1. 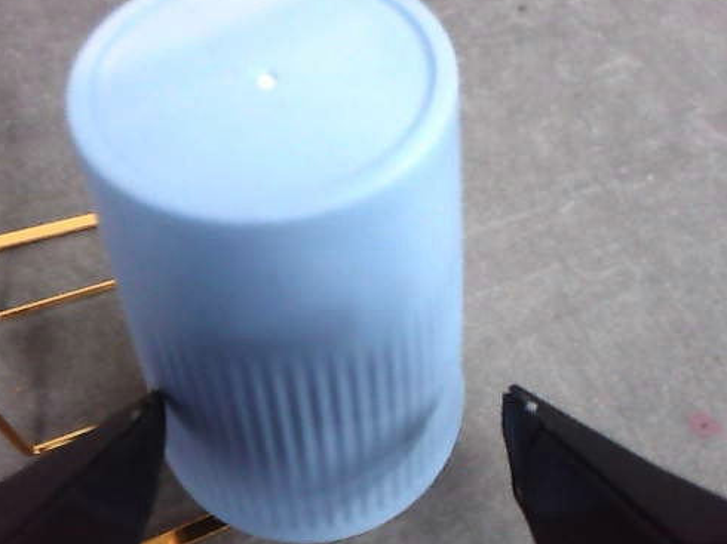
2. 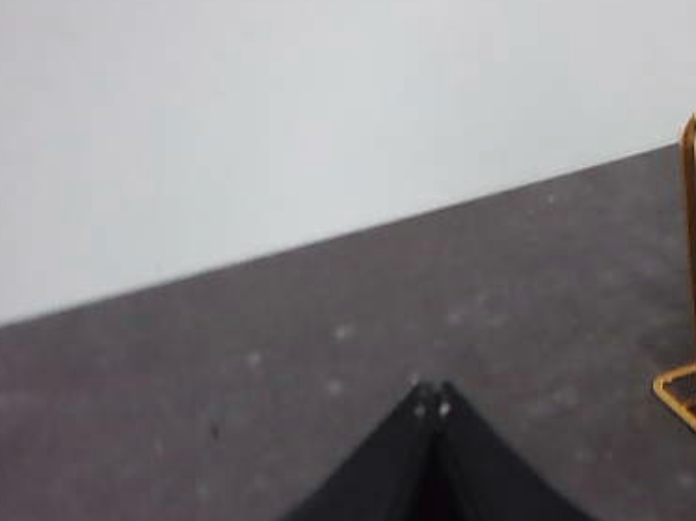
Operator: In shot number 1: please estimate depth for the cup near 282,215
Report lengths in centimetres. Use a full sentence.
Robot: The estimated depth of the cup near 282,215 from the camera is 8 centimetres.
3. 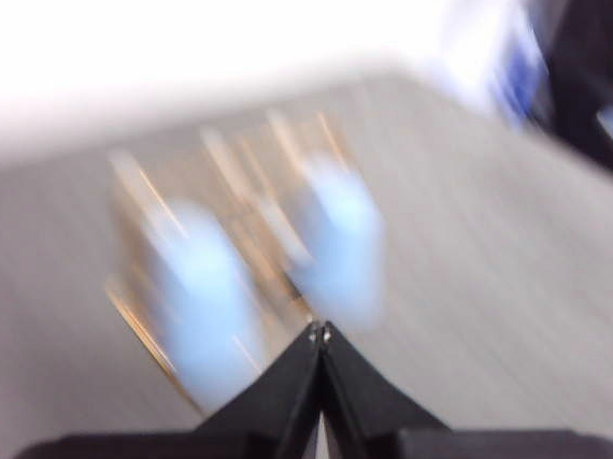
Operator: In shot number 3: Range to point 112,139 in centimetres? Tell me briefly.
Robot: Point 112,139 has a depth from the camera of 72 centimetres.
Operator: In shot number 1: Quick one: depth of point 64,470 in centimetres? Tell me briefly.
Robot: Point 64,470 appears at a camera distance of 10 centimetres.
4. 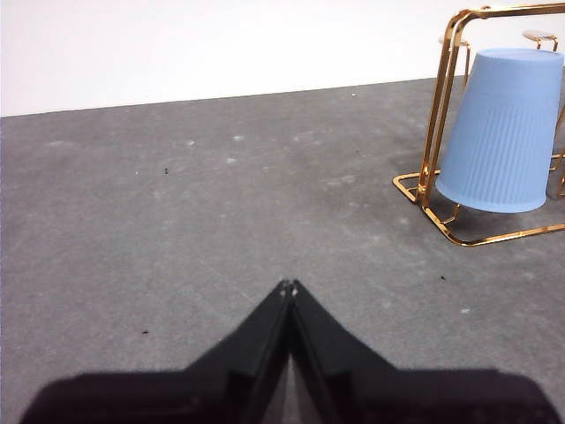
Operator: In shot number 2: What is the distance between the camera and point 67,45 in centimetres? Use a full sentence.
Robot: From where the picture was taken, point 67,45 is about 70 centimetres away.
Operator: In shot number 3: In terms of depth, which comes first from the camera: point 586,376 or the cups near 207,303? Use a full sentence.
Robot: Looking at point 586,376 and the cups near 207,303, what sits nearer the lens is the cups near 207,303.
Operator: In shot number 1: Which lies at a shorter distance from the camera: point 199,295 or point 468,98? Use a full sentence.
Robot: Weighing point 199,295 against point 468,98 for camera distance, the nearer is point 199,295.
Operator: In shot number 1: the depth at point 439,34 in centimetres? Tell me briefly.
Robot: The camera is separated from point 439,34 by 11 centimetres.
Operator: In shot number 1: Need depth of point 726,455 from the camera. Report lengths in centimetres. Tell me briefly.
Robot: The z-distance from the camera to point 726,455 is 25 centimetres.
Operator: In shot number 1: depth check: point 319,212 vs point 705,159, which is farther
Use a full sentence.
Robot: Of point 319,212 and point 705,159, the one with the larger depth is point 705,159.
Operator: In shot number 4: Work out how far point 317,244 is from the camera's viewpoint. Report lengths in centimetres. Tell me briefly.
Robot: Point 317,244 sits 35 centimetres from the camera.
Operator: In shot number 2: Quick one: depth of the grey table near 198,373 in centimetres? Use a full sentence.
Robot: The grey table near 198,373 lies at roughly 61 centimetres from the camera.
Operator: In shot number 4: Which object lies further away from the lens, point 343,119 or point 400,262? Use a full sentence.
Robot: Of point 343,119 and point 400,262, the one farther from the camera is point 343,119.
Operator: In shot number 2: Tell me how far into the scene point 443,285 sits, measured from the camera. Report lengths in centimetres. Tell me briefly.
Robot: The range from the camera to point 443,285 is 64 centimetres.
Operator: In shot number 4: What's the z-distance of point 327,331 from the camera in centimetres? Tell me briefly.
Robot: The camera sees point 327,331 at a depth of 9 centimetres.
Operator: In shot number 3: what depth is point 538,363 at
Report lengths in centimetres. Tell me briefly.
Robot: The camera sees point 538,363 at a depth of 53 centimetres.
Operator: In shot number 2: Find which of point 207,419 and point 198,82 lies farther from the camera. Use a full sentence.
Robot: Of point 207,419 and point 198,82, the one farther from the camera is point 198,82.
